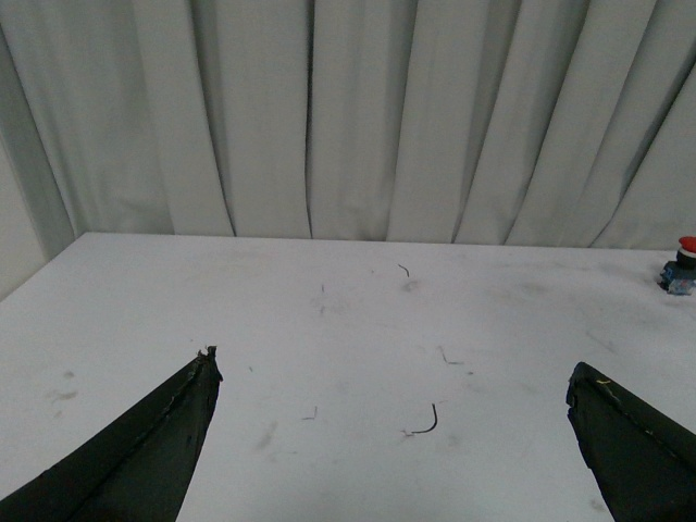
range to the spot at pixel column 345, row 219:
0.676 m.
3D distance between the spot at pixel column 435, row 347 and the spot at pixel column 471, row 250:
0.247 m.
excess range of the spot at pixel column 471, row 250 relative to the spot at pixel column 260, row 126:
0.109 m.
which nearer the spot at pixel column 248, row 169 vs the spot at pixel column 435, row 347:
The spot at pixel column 435, row 347.
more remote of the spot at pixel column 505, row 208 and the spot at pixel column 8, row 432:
The spot at pixel column 505, row 208.
